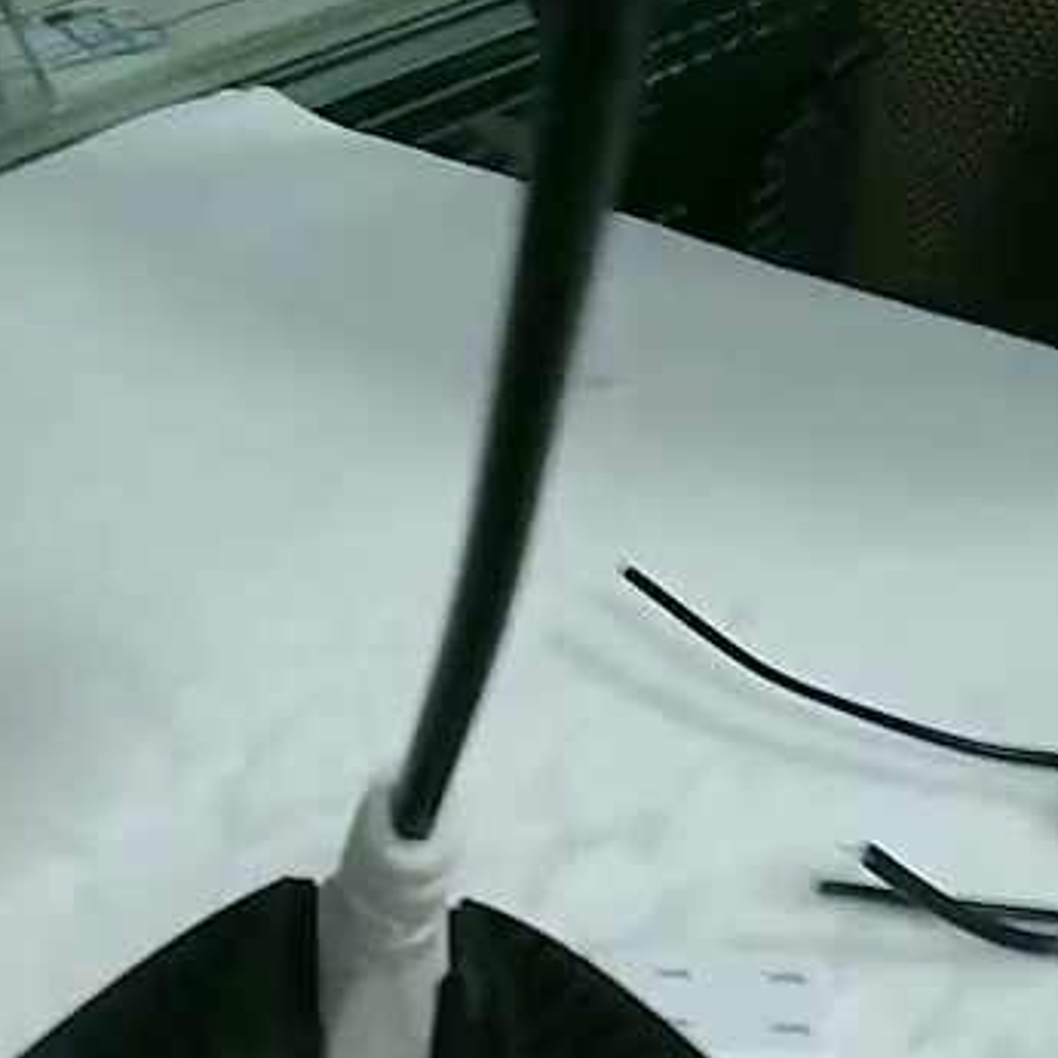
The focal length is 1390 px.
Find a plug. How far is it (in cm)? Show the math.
Pixel: (378, 1010)
Endpoints: (320, 962), (449, 967)
Span in pixels = sqrt((449 - 320)^2 + (967 - 962)^2) = 129 px
Actual span: about 1.2 cm
Depth = focal length * actual span / span in pixels = 1390 * 1.2 / 129 = 12.9 cm
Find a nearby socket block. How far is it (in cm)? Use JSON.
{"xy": [740, 1010], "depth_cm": 27.7}
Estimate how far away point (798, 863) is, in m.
0.318
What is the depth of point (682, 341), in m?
0.503
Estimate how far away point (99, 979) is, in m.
0.306
